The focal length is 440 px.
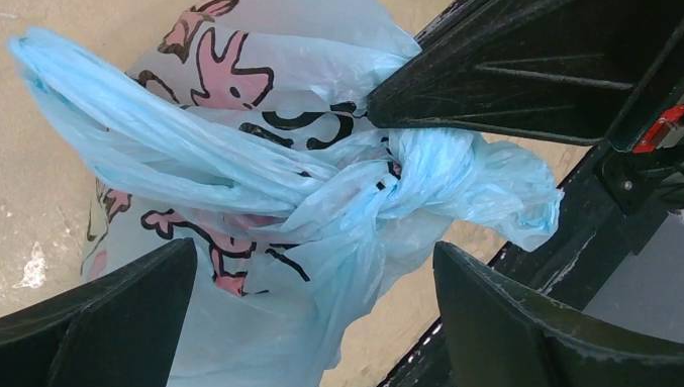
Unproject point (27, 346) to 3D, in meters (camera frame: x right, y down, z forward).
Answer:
(-0.049, 0.024, 0.067)

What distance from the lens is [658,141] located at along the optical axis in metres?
0.138

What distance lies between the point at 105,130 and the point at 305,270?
8.3cm

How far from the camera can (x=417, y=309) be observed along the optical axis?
38.0cm

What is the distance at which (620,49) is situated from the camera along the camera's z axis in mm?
128

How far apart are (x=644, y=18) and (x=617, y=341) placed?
96 millimetres

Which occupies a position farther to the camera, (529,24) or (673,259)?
(673,259)

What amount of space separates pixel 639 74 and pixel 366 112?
8.3 centimetres

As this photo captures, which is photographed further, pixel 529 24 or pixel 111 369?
pixel 529 24

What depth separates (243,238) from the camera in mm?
153

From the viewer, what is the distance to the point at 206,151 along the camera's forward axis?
0.139 m

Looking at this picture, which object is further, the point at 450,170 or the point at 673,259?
the point at 673,259

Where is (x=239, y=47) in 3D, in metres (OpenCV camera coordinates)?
(-0.037, -0.053, 0.155)

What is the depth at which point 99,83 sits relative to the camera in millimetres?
133

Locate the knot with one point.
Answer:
(389, 179)

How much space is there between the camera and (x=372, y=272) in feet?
0.490

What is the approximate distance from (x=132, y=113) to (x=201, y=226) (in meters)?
0.047

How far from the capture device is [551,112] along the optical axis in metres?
0.143
